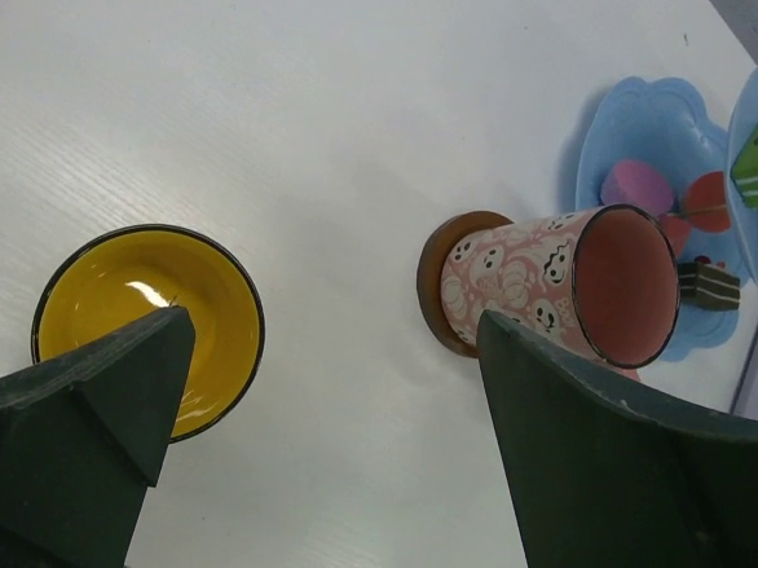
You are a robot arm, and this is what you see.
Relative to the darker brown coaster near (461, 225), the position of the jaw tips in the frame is lower.
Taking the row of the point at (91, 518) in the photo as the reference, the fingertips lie above it.
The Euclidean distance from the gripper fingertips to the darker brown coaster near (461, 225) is 23.4 centimetres.
